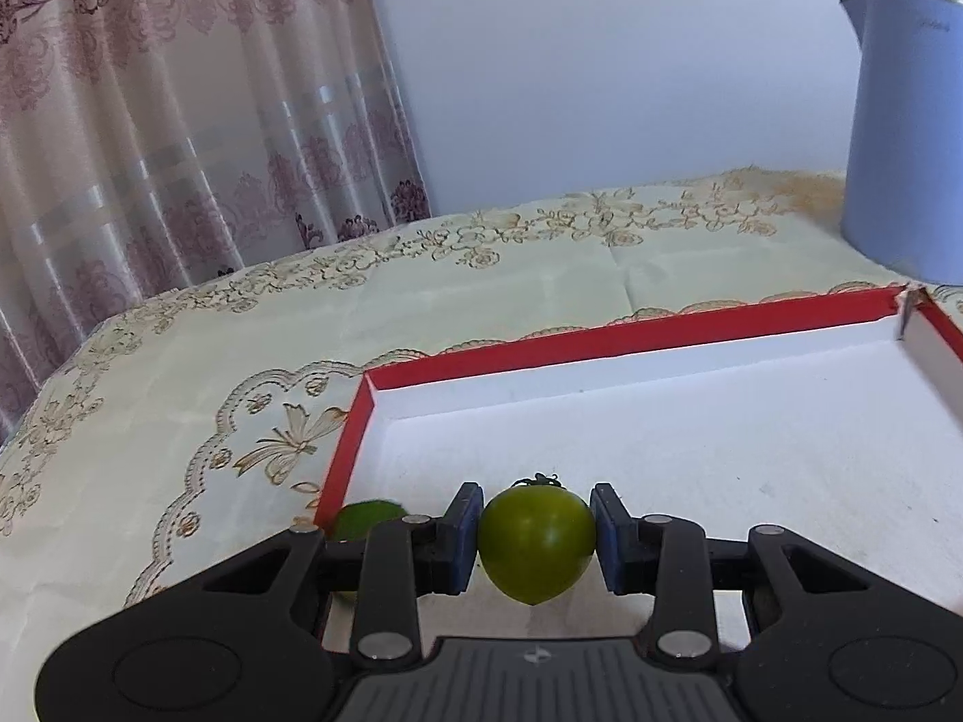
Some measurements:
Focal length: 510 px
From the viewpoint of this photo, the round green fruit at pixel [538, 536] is 123 millimetres away.
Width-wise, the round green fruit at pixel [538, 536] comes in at 32 millimetres.
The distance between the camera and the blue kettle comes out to 272 millimetres.
